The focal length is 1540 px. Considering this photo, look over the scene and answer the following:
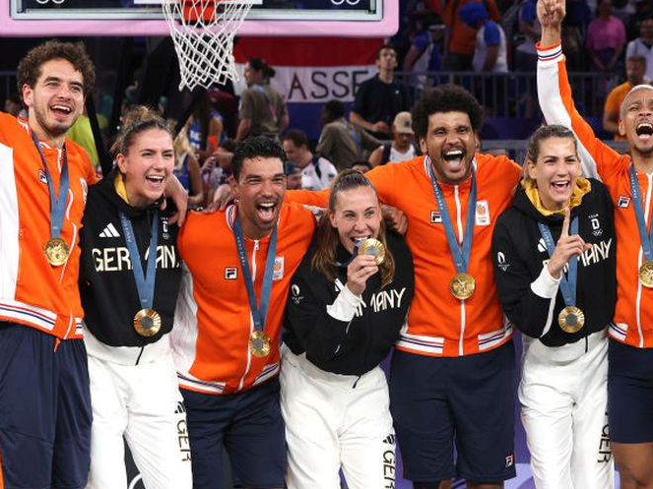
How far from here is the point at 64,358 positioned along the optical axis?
605 cm

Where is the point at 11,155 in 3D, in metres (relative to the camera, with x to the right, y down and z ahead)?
(-1.23, -0.35, 6.05)

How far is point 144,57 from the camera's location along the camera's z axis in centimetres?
1452

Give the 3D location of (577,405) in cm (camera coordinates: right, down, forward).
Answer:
(112, 72, 687)

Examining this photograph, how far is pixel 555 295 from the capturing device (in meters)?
6.57

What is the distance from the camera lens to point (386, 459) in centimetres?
668

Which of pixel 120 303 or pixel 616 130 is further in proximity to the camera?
pixel 616 130

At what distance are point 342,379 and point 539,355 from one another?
90cm

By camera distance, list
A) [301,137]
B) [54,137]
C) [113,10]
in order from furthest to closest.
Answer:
[301,137] → [113,10] → [54,137]

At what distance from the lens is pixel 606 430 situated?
6884 mm

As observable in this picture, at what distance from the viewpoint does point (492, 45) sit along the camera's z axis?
16488mm

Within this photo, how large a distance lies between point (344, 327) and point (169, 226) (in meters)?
0.87

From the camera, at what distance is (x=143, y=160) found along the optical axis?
6396mm

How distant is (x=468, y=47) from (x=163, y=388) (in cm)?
1103

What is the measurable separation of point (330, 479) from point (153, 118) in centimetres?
173

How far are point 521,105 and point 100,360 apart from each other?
10.9 meters

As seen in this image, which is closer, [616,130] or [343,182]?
[343,182]

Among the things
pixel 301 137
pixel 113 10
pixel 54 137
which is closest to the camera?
pixel 54 137

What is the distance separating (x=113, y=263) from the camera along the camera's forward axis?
21.0 ft

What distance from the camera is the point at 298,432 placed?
6.68 m

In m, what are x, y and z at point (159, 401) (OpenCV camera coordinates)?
(-0.69, 0.65, 6.41)

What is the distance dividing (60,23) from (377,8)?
1.95m
